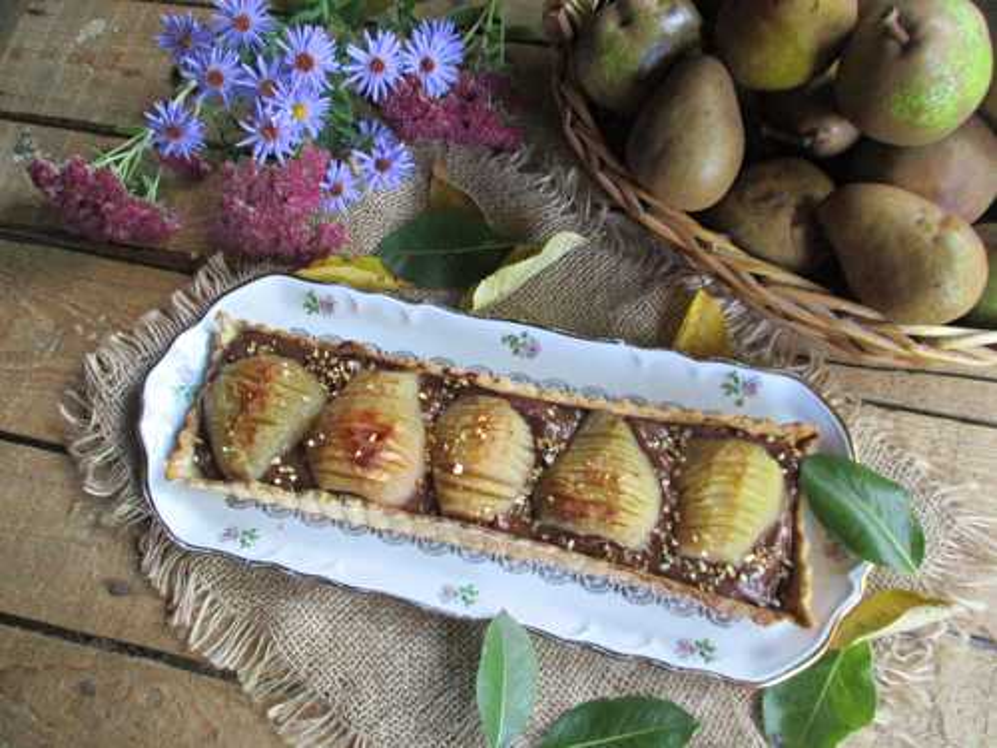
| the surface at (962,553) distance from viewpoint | 0.78m |
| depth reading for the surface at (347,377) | 0.78m |
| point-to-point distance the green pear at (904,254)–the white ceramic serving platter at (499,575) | 0.27m |
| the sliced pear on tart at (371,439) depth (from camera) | 0.74m |
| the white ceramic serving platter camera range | 0.77m |
